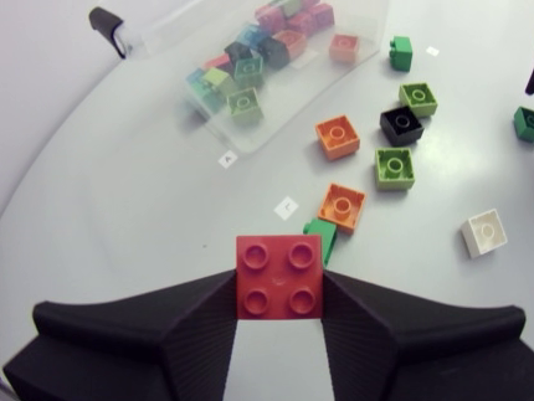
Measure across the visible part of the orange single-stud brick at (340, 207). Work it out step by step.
Actual size ≈ 3.2 cm
Endpoints: (324, 201), (360, 214)
Size in the image = sqrt((360 - 324)^2 + (214 - 201)^2) = 38 px
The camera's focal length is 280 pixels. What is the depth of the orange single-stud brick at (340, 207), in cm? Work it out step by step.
Depth = focal length * actual size / size in the image = 280 * 3.2 / 38 = 23.6 cm
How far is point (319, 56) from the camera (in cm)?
23.6
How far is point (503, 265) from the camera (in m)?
0.19
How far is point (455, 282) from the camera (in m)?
0.20
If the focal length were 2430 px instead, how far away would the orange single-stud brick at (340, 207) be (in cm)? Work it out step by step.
Depth = focal length * actual size / size in the image = 2430 * 3.2 / 38 = 204.6 cm
